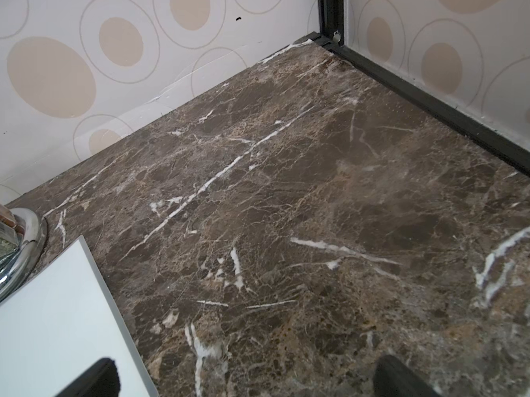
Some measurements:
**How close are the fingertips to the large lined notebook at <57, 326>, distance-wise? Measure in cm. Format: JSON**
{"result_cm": 25.0}

